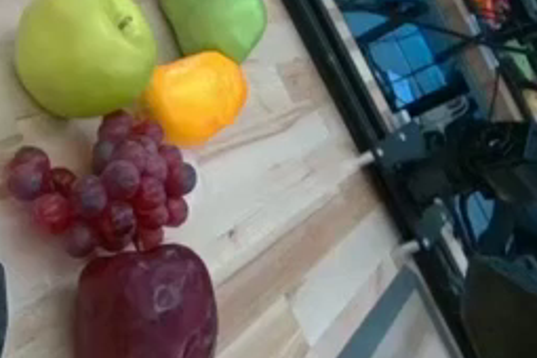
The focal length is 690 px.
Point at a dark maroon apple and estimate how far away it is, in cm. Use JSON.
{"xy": [146, 331], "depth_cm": 29.6}
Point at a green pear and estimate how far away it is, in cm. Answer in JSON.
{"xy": [211, 7], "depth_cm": 50.4}
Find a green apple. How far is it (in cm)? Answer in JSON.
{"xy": [85, 32], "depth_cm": 35.2}
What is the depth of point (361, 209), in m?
0.681
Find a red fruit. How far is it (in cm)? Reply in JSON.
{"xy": [51, 209], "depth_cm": 32.5}
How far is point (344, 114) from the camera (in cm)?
75.8
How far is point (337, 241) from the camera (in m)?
0.609
